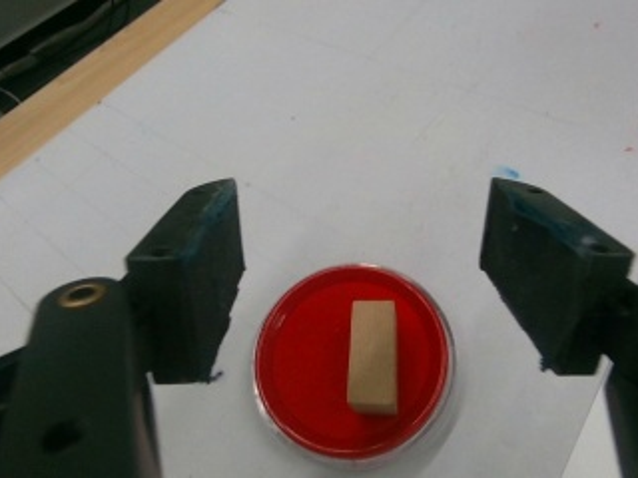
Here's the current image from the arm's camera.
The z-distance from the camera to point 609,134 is 21.3cm.
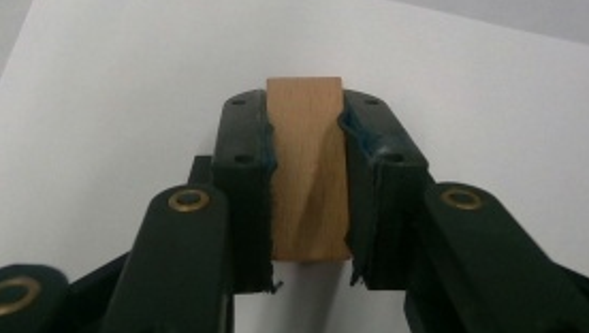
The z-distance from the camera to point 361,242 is 8.9cm.
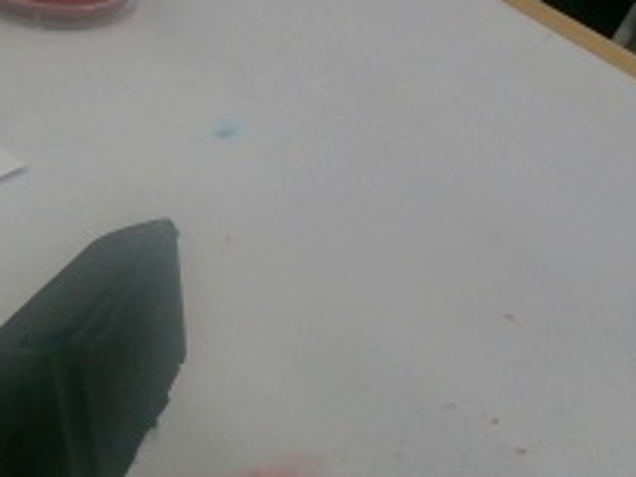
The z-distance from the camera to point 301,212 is 24.4cm.
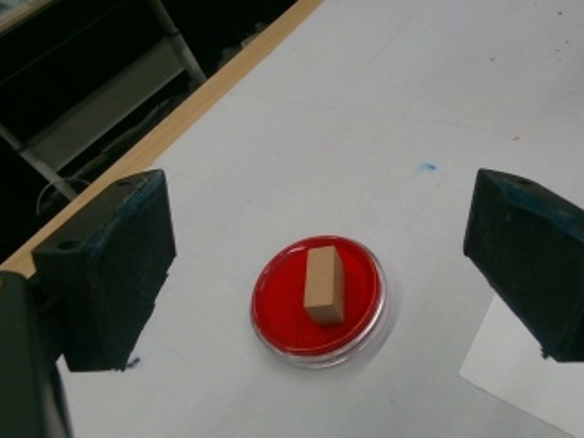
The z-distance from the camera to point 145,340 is 26.5cm.
